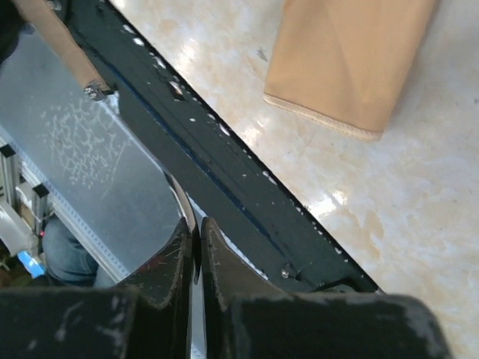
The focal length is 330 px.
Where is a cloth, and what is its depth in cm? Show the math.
Location: (351, 31)
Edge pixels: (283, 18), (408, 68)
Size in pixels = sqrt((408 - 283)^2 + (68 - 18)^2) = 135 px
True size: about 8.4 cm
Distance = focal length * true size / size in pixels = 330 * 8.4 / 135 = 20.5 cm
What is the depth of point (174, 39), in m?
0.307
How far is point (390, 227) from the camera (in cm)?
26.9
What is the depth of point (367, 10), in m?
0.189
